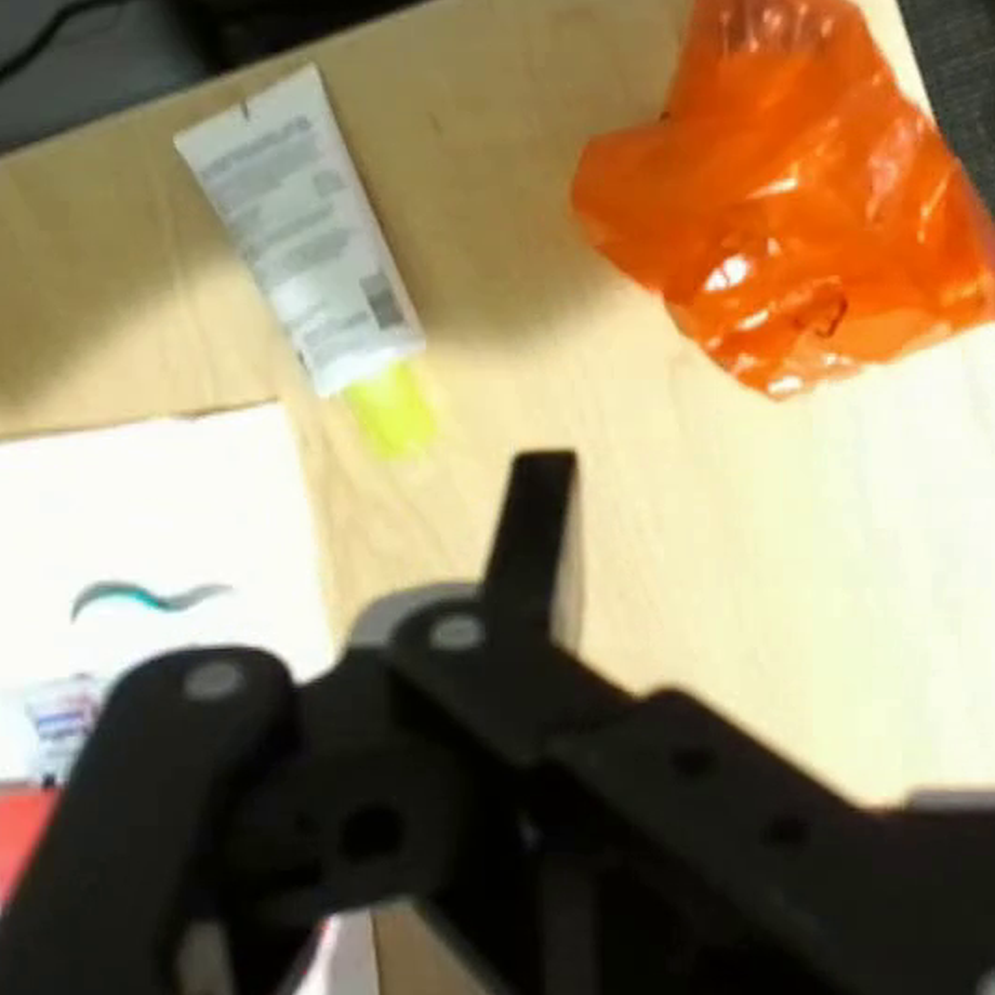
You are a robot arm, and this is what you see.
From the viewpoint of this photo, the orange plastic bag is 40.5cm away.
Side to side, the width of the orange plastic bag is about 11.7cm.
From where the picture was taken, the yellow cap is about 43.5cm away.
